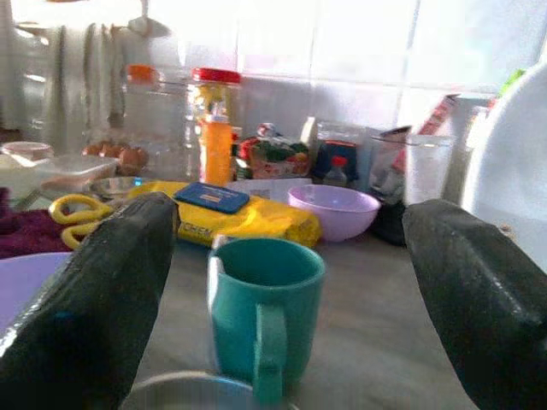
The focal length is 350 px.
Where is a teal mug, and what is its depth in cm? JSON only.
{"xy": [270, 316], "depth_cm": 20.1}
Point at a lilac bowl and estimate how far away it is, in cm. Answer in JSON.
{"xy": [354, 213], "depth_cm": 47.4}
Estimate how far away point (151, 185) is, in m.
0.475
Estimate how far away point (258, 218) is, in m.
0.409
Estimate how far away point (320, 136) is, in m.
0.650
